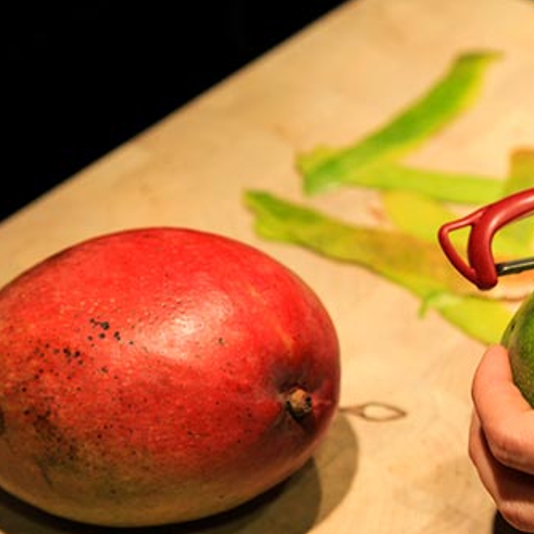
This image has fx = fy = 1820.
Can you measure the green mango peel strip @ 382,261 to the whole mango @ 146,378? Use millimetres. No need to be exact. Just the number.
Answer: 147
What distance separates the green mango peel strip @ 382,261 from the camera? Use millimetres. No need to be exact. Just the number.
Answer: 628
